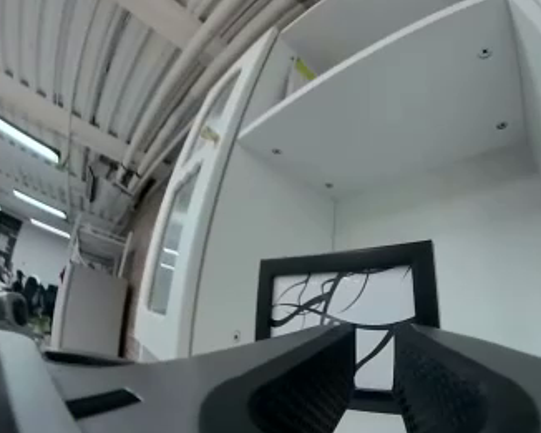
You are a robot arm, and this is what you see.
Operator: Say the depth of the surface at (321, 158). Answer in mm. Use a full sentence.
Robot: From where the picture was taken, the surface at (321, 158) is about 393 millimeters away.
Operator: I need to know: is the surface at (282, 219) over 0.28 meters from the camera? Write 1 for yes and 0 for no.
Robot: 1
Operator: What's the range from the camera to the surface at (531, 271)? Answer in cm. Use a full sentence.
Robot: The distance between the lens and the surface at (531, 271) is 19.2 centimeters.
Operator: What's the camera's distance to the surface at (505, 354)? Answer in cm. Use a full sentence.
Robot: The surface at (505, 354) lies at roughly 5.1 centimeters from the camera.
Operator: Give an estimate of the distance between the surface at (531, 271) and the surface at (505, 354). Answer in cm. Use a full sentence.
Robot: The surface at (505, 354) lies at a distance from the surface at (531, 271) of about 27.8 centimeters.
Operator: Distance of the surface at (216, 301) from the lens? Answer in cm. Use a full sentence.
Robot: The surface at (216, 301) is at a depth of 32.9 centimeters.
